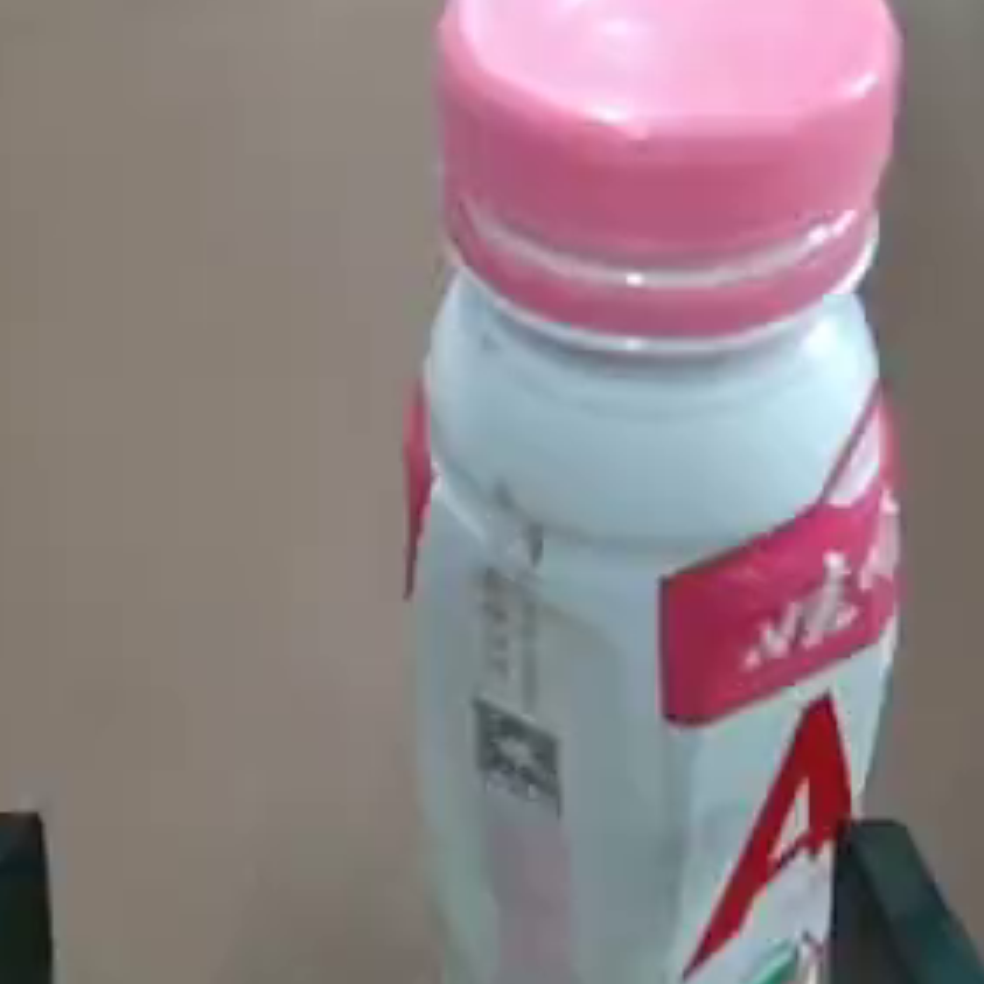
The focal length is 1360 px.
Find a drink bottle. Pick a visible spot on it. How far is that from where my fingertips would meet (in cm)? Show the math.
Where the fingertips would meet: pixel (449, 838), depth ≈ 15.6 cm
Drink bottle: pixel (660, 628), depth ≈ 13.1 cm
Ahead = object depth - fingertip depth = 13.1 - 15.6 = -2.5 cm
Right of the fingertips ≈ 2.2 cm
Down from the fingertips ≈ -2.8 cm
Total distance = √(ahead² + right² + down²) = √((-2.5)² + 2.2² + (-2.8)²) = 4.4 cm
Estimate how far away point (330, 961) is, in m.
0.26
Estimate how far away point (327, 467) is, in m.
0.35
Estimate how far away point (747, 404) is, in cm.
12.1
